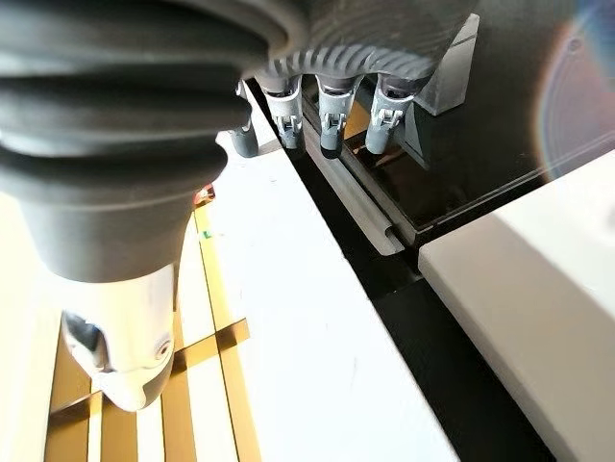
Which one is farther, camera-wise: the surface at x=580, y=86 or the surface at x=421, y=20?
The surface at x=580, y=86
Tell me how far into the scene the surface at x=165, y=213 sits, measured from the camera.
About 63 millimeters
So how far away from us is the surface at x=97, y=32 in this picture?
About 43 millimeters
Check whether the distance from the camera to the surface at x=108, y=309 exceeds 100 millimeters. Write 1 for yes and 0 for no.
0
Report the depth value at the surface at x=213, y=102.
About 59 millimeters
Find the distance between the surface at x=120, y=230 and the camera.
About 60 millimeters
